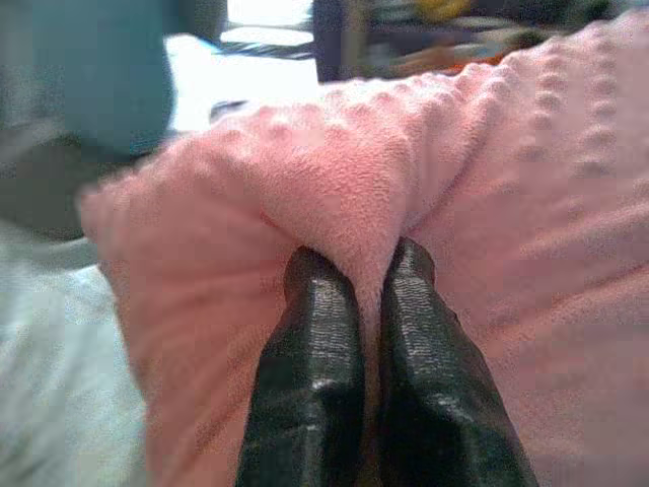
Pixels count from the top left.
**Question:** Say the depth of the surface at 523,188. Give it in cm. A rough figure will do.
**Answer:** 12 centimetres

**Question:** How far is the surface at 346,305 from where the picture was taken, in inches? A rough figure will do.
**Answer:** 3 inches

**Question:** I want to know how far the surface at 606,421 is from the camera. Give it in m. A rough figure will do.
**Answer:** 0.08 metres

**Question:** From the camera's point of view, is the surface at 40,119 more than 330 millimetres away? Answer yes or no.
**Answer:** yes

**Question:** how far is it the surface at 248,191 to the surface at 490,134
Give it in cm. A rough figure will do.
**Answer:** 8 centimetres

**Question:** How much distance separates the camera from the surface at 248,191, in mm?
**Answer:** 105 millimetres

